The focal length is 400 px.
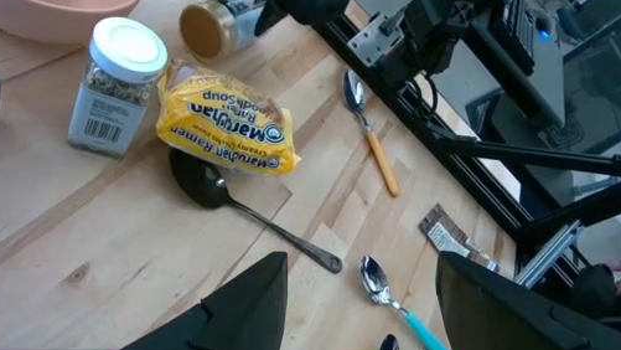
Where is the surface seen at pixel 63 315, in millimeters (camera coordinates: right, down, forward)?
(-161, 92, 263)

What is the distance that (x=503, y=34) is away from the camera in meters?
0.965

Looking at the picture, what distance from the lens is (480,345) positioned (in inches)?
3.12

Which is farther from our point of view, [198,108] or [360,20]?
[360,20]

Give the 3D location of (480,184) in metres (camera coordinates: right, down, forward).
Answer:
(0.287, 0.016, 0.664)

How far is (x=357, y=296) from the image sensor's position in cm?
41.3

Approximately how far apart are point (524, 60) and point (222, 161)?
3.008 feet

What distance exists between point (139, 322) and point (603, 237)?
4.163m

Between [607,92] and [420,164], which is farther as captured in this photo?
[607,92]

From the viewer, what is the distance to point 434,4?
52.8 cm

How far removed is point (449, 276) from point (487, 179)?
2.140 feet

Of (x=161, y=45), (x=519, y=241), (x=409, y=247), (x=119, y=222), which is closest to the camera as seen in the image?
(x=161, y=45)

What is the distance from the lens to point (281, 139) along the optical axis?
368 mm

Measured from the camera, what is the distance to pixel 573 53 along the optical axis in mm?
1788

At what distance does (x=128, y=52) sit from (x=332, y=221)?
0.869ft

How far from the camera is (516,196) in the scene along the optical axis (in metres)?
0.753

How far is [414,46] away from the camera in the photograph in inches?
22.73

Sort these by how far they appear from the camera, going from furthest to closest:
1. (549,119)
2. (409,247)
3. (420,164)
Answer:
(549,119) → (420,164) → (409,247)

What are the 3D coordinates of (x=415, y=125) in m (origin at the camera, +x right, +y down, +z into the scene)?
(0.169, -0.078, 0.641)

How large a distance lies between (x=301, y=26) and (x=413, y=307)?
1.386 feet

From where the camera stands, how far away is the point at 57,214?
0.960ft

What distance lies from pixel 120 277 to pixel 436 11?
480 mm

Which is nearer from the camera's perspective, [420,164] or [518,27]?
[420,164]
